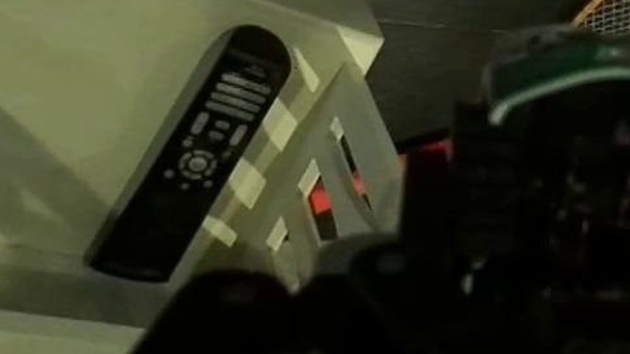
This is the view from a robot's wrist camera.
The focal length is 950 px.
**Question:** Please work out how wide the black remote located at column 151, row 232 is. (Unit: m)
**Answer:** 0.054 m

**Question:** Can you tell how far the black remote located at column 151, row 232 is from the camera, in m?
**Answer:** 0.737 m

